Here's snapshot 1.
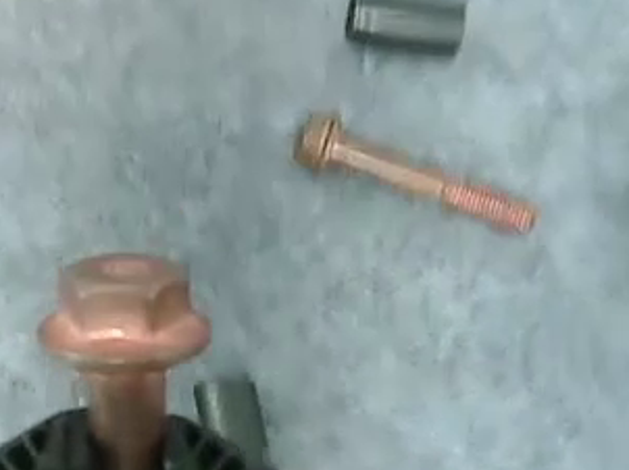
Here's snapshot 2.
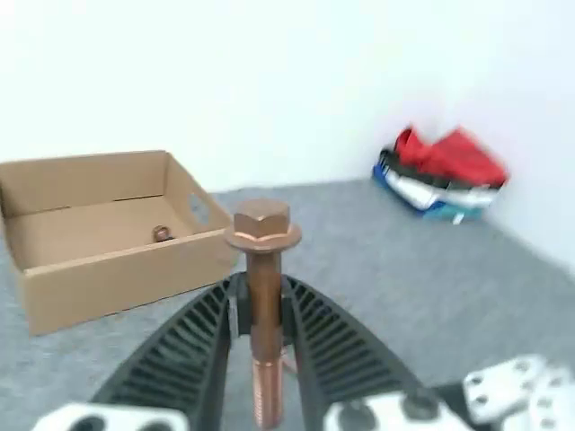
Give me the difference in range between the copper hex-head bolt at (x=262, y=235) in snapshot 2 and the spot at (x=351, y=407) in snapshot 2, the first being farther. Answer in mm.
37 millimetres
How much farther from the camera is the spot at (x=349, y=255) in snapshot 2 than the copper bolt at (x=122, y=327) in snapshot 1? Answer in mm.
435 millimetres
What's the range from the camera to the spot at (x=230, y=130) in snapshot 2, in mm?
574 millimetres
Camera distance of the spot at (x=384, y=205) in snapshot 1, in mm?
301 millimetres
